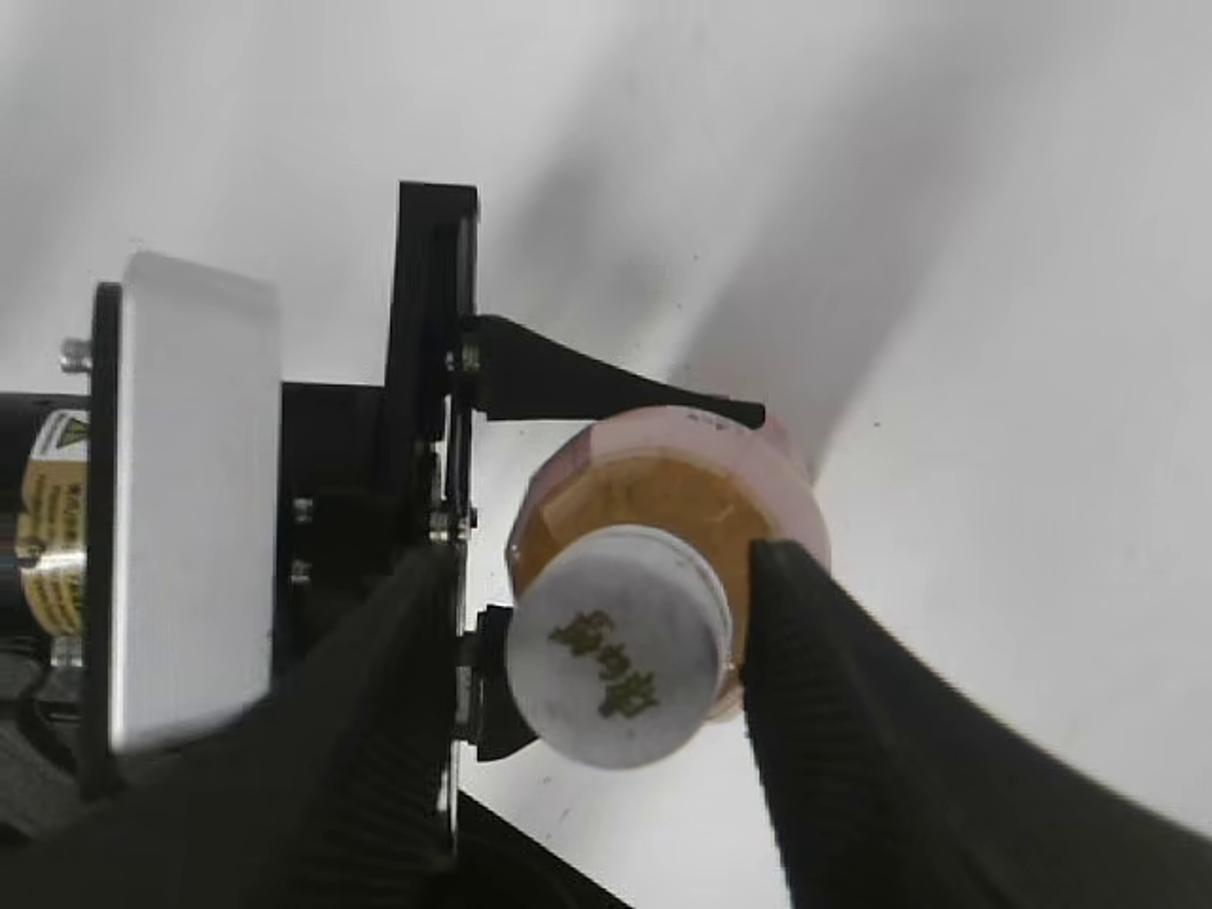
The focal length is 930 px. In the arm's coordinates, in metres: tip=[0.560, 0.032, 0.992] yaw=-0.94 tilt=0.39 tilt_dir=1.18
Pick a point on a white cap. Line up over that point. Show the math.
White cap: at (620, 633)
Going straight down, the gripper lands at: (609, 602)
Gap right in the image ≈ 0.001 m
Gap up in the image ≈ -0.005 m
Image right, in the arm's axes = (cos(yaw), sin(yaw)) = (cos(-0.94), sin(-0.94)) = (0.590, -0.808)
Image up, in the arm's axes = (-sin(yaw), cos(yaw)) = (0.808, 0.590)
Move = gap right × image right + gap up × image up = 0.001 × (0.590, -0.808) + (-0.005) × (0.808, 0.590) = (-0.003, -0.004) m
New position = tip + move = (0.560, 0.032) + (-0.003, -0.004) = (0.557, 0.028) m
Distance to move = √((-0.003)² + (-0.004)²) = 0.005 m
Lined up to begin with (within 0.02 m)? 0.005 < 0.02, so yes
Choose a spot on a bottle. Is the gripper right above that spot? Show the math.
Bottle: at (688, 506)
Going straight down, the gripper lands at: (609, 602)
Gap right in the image ≈ 0.006 m
Gap up in the image ≈ 0.005 m
Image right, in the arm's axes = (cos(yaw), sin(yaw)) = (cos(-0.94), sin(-0.94)) = (0.590, -0.808)
Image up, in the arm's axes = (-sin(yaw), cos(yaw)) = (0.808, 0.590)
Move = gap right × image right + gap up × image up = 0.006 × (0.590, -0.808) + 0.005 × (0.808, 0.590) = (0.008, -0.002) m
New position = tip + move = (0.560, 0.032) + (0.008, -0.002) = (0.568, 0.030) m
Distance to move = √(0.008² + (-0.002)²) = 0.008 m
Lined up (within 0.02 m)? 0.008 < 0.02, so yes
